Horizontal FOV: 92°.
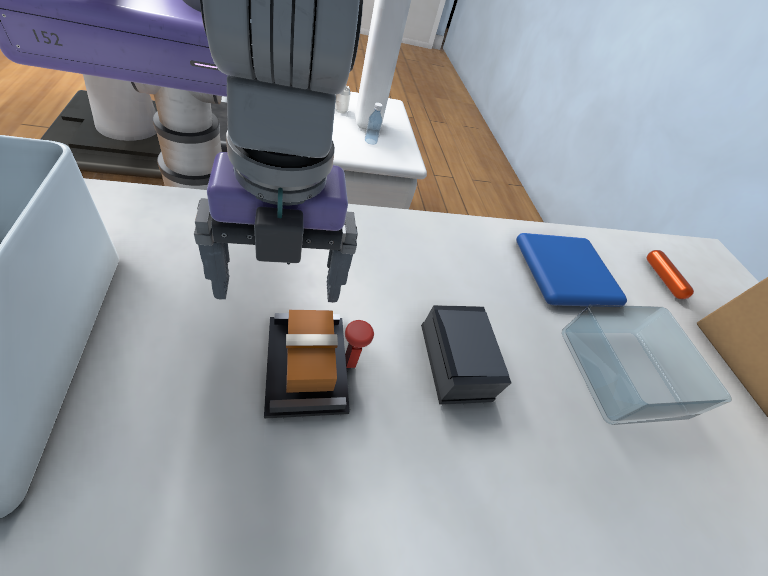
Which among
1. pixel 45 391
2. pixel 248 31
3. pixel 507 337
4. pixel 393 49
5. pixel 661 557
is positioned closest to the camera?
pixel 248 31

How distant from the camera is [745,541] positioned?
1.247 feet

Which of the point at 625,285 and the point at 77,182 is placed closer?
the point at 77,182

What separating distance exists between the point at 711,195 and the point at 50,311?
184.3 cm

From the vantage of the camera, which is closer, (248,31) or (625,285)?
(248,31)

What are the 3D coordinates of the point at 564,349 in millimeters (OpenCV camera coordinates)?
(236, 80, 487)

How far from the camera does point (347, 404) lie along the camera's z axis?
0.368m

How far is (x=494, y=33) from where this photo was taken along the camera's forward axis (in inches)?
112.94

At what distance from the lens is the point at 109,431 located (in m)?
0.313

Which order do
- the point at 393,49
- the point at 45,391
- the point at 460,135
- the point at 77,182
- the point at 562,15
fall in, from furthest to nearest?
the point at 460,135
the point at 562,15
the point at 393,49
the point at 77,182
the point at 45,391

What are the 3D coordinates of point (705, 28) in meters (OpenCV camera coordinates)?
(1.210, -0.976, 1.402)

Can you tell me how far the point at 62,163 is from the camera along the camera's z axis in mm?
302

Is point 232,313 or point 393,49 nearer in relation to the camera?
point 232,313

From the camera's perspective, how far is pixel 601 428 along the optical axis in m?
0.425

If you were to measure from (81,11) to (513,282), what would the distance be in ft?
2.263

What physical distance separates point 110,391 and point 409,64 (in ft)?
12.143

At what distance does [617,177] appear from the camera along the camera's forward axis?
1752mm

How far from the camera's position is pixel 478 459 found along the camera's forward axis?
1.214 ft

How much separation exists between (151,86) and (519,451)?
818mm

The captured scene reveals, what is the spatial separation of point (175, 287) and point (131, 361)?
0.093m

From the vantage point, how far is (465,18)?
3.362 metres

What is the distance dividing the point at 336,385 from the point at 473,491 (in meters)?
0.164

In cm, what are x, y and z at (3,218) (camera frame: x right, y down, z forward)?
(-36.9, -6.7, 36.1)
